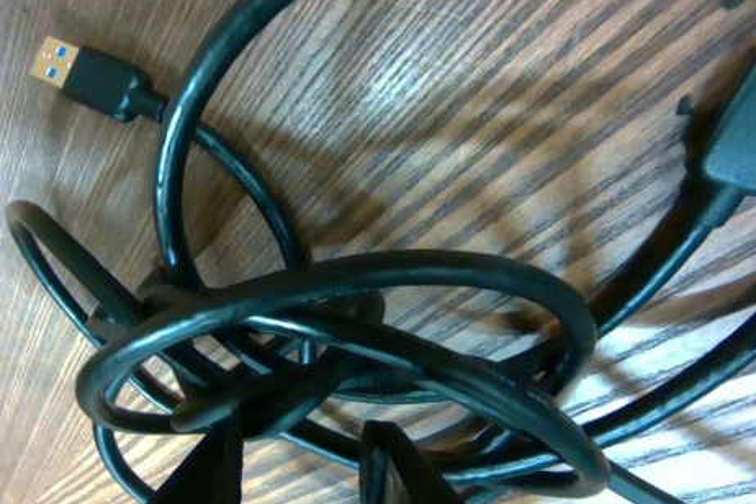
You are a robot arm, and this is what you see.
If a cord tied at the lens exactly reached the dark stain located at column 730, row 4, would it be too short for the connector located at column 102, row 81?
Yes
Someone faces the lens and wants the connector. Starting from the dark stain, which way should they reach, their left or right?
Right
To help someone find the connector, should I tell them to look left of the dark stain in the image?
Yes
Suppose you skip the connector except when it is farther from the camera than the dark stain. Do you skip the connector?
No
